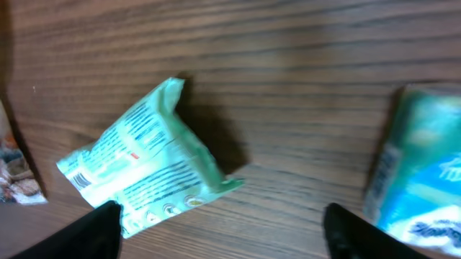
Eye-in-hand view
In the picture, is moving to the barcode @ (79, 180) from the centre a move towards or away from the left edge?
Answer:
towards
If I rotate the picture 270 degrees clockwise, is the gripper above or below the barcode @ (79, 180)?
Answer:
above
Suppose the left side of the image were blacked out. Would the wipes packet @ (19, 188) be hidden?
Answer:
yes
